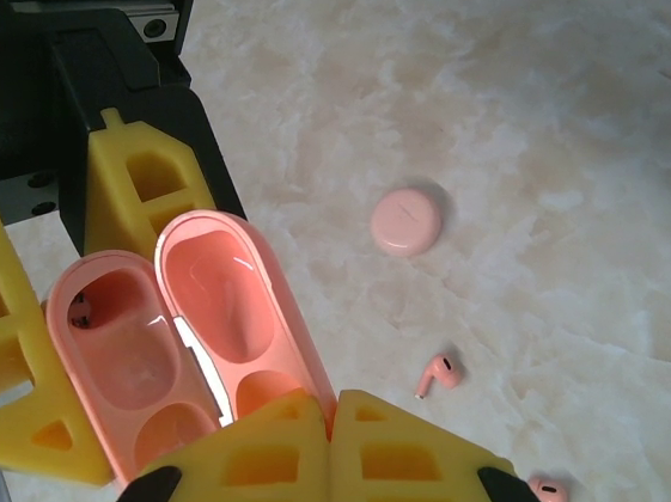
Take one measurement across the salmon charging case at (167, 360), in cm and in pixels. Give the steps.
Real span ≈ 4.0 cm
Endpoints: (81, 398), (296, 305)
Span in pixels = sqrt((296 - 81)^2 + (398 - 305)^2) = 234 px
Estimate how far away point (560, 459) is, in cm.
26.2
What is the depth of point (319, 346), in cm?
33.8
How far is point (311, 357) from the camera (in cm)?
8.4
